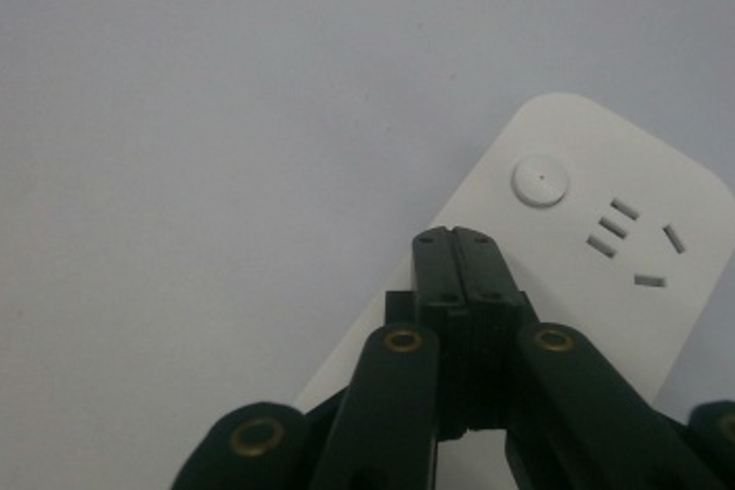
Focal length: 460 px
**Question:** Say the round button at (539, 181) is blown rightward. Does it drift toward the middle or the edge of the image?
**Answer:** the edge

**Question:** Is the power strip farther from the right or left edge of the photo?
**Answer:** left

